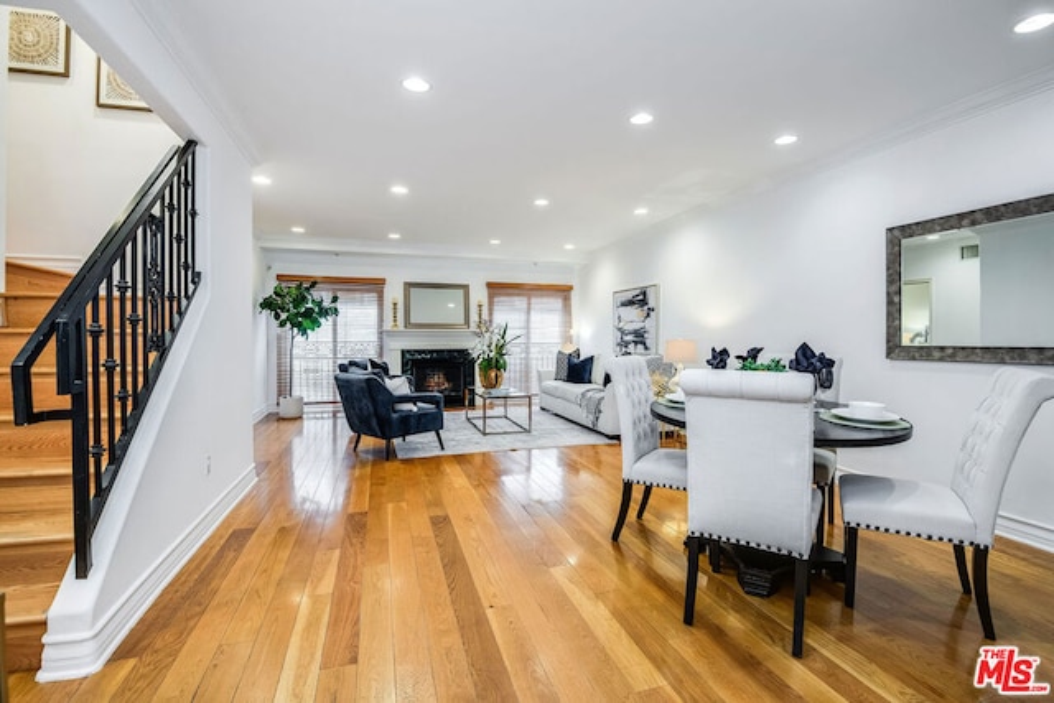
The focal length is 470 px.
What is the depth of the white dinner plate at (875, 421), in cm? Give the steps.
Opposite edges: (828, 412), (902, 420)
Real size: about 34.1 cm
Size in pixels = sqrt((902 - 828)^2 + (420 - 412)^2) = 74 px
Distance from the camera = focal length * real size / size in pixels = 470 * 34.1 / 74 = 216.6 cm
